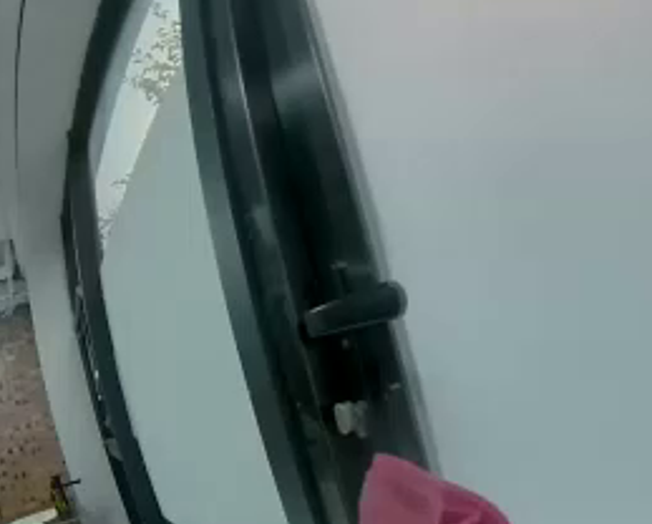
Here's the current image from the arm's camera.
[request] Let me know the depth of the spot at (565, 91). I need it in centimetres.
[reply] 23.2 cm
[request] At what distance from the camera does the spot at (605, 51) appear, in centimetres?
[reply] 21.0 cm
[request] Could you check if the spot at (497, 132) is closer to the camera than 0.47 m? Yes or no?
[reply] Yes
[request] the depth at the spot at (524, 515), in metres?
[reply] 0.232 m
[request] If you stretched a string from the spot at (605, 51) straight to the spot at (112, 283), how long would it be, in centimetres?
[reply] 164.3 cm
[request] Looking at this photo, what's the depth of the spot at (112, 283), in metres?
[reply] 1.475 m
